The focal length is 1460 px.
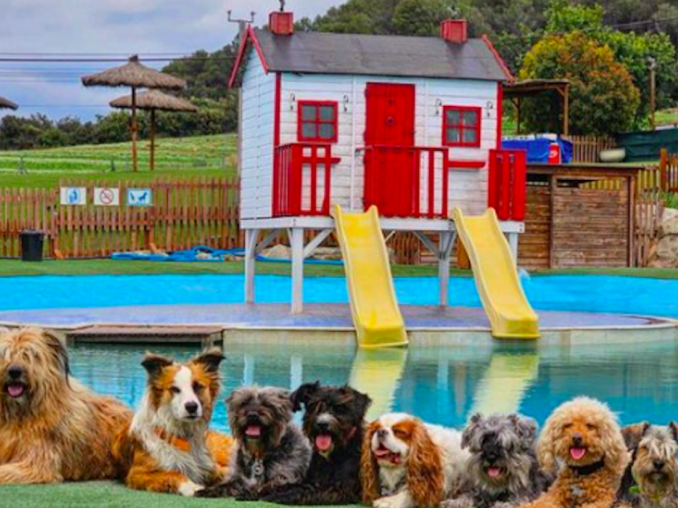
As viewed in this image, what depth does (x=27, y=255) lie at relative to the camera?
34.1 metres

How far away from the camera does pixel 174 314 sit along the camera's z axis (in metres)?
23.2

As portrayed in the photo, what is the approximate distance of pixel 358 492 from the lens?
27.9 ft

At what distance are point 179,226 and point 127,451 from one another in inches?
1178

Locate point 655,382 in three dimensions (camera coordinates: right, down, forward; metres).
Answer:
(3.73, 1.51, 17.27)

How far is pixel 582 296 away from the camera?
1275 inches

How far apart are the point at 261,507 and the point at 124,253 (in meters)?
29.0

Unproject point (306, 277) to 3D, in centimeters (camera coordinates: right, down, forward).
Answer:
(-69, 50, 3121)

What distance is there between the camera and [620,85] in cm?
6220

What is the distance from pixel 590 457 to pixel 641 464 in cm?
37

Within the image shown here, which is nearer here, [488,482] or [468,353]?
[488,482]

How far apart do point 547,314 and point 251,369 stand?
30.3ft

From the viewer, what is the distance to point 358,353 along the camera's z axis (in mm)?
19909

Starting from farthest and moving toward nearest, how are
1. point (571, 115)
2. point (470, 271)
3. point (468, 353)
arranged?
1. point (571, 115)
2. point (470, 271)
3. point (468, 353)

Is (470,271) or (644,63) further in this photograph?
(644,63)

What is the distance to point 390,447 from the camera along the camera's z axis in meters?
8.19

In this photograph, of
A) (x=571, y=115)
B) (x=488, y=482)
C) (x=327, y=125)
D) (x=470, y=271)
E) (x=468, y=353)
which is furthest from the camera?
(x=571, y=115)

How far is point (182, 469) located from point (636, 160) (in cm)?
5219

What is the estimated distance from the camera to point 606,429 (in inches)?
303

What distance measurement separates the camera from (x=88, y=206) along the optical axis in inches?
1516

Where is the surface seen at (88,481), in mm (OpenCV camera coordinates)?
(-1572, 1428, 9182)

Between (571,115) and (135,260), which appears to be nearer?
(135,260)

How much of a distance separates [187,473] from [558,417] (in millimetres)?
2426
